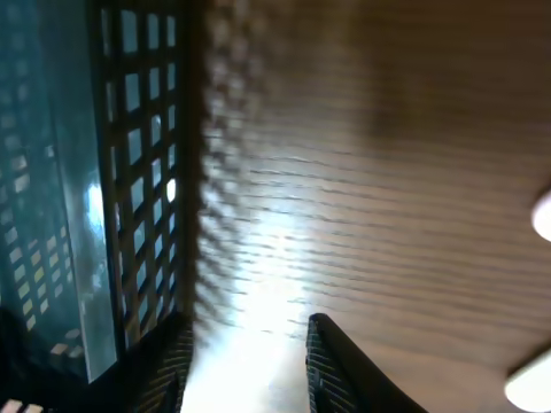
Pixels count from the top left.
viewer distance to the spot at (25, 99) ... 139 mm
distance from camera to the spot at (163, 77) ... 112 mm
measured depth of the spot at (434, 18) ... 117 mm
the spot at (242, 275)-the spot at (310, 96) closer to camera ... The spot at (310, 96)
